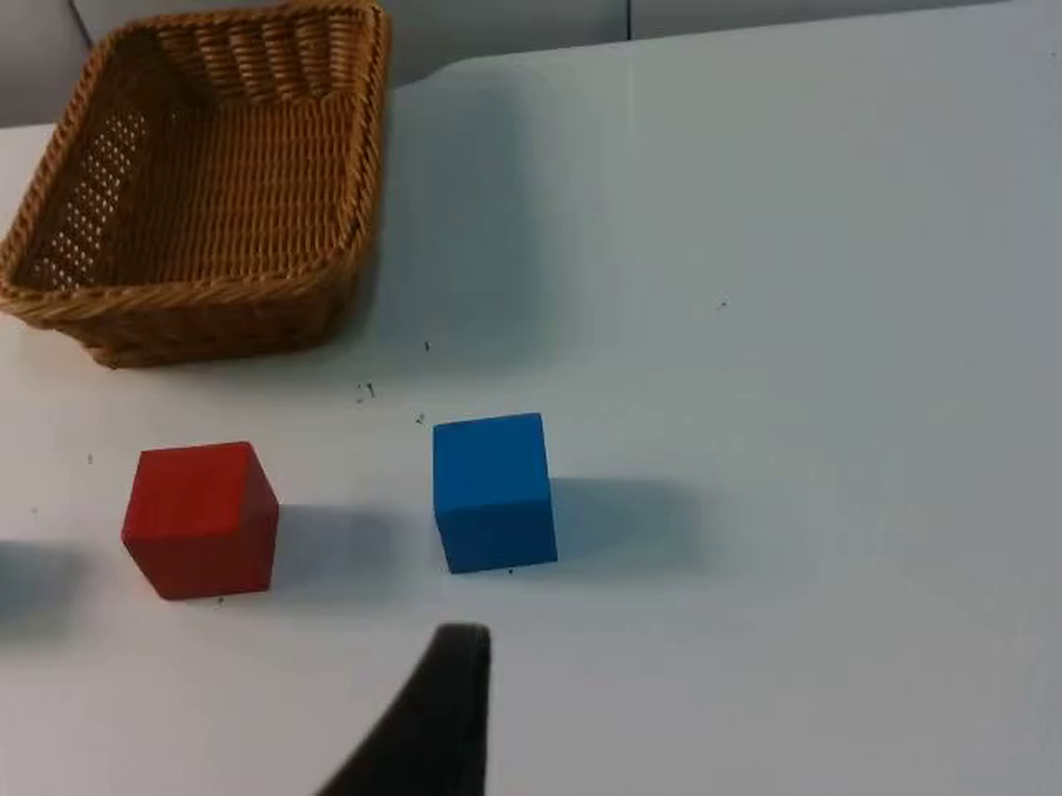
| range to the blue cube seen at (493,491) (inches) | 17 |
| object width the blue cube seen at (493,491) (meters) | 0.05 |
